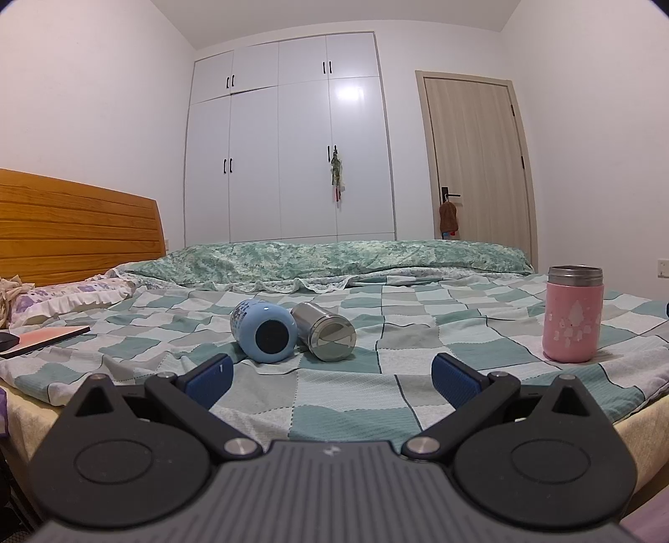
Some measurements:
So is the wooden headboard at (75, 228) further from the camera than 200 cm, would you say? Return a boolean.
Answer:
false
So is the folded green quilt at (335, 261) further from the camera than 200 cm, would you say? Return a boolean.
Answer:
false
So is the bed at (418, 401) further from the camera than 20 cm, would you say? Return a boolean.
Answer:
true
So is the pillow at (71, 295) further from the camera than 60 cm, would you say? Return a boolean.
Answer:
true
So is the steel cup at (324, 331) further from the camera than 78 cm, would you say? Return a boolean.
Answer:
false
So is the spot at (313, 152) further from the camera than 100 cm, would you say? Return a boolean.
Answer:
true
